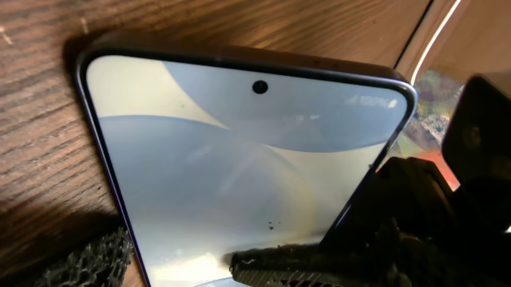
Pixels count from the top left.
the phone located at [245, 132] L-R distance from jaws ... 0.002 metres left
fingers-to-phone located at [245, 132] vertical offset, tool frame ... 0.044 metres up
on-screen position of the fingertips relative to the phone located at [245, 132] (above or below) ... below
